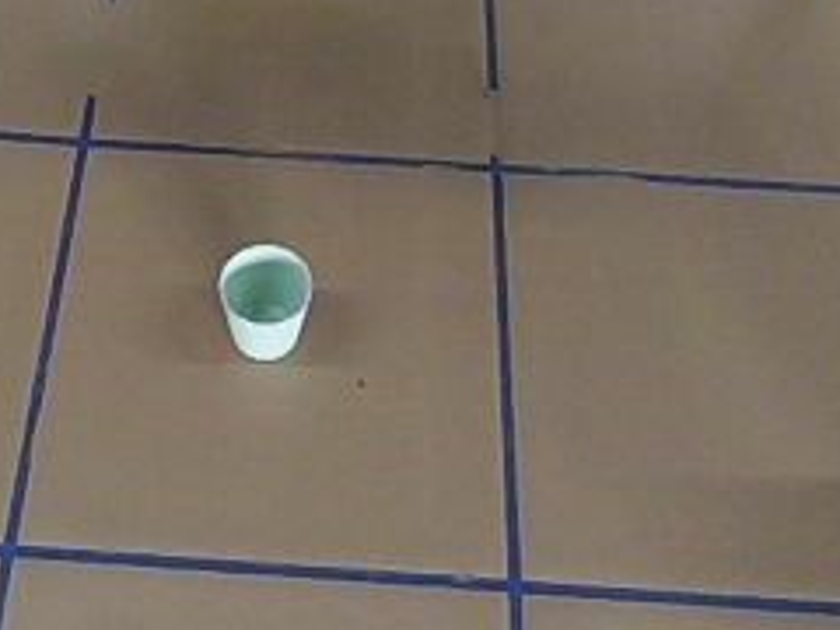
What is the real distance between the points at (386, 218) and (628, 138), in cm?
25.9
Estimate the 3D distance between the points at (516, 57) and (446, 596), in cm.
56.1
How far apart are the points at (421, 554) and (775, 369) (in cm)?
35.7
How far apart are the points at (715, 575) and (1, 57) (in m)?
0.813
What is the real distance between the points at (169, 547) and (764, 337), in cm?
54.6
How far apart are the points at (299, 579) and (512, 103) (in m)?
0.524
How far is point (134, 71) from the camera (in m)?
1.303
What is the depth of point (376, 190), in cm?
122.0
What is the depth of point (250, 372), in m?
1.108
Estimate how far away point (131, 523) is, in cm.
103.3
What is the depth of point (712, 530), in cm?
103.3
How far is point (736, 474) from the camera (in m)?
1.060
